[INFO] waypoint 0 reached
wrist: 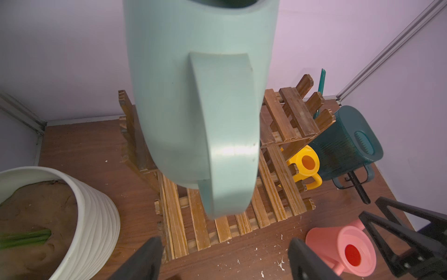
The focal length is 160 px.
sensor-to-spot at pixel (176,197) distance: 30 centimeters
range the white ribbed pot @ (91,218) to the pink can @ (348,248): 54 centimeters
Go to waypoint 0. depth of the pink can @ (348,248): 37 centimeters
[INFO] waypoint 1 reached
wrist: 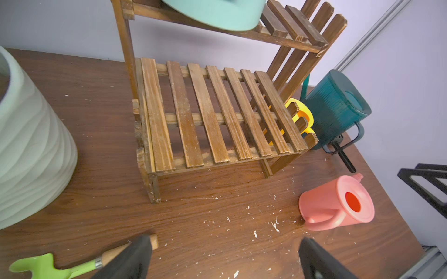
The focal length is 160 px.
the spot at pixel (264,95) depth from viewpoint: 36 centimeters
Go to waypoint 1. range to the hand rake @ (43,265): 22 centimeters
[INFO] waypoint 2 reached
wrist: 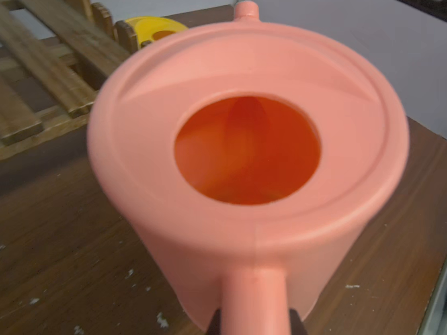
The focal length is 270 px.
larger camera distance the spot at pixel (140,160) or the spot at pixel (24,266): the spot at pixel (24,266)
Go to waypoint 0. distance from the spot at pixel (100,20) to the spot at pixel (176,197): 36 centimeters
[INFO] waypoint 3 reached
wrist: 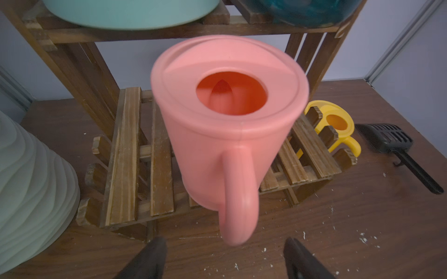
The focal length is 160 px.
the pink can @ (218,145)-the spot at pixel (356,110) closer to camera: the pink can @ (218,145)
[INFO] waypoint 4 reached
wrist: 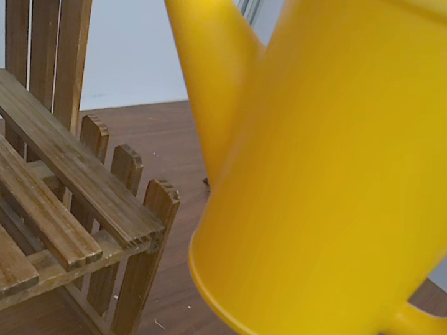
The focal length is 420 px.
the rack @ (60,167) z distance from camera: 27 centimeters
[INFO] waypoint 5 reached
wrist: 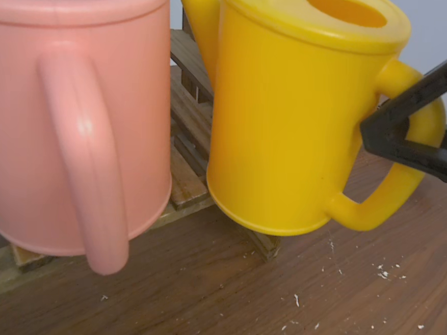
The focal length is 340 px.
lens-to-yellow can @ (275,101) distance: 16 centimeters
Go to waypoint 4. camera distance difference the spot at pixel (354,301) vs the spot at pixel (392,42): 3 centimeters
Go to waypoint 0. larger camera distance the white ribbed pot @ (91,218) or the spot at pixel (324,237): the spot at pixel (324,237)
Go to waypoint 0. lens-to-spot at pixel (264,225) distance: 30 centimeters
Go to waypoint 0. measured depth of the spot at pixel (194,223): 28 centimeters
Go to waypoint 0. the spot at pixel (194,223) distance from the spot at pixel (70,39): 43 centimeters
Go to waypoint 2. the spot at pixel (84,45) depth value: 24 centimeters
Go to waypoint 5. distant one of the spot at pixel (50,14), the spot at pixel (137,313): the spot at pixel (137,313)
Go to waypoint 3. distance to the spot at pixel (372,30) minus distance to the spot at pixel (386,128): 7 centimeters
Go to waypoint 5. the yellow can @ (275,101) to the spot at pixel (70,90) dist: 9 centimeters
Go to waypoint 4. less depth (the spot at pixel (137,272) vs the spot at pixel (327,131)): the spot at pixel (327,131)
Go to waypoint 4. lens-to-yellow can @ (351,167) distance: 14 centimeters
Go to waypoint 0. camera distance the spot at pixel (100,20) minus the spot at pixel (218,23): 24 centimeters
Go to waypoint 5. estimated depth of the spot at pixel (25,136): 15 centimeters
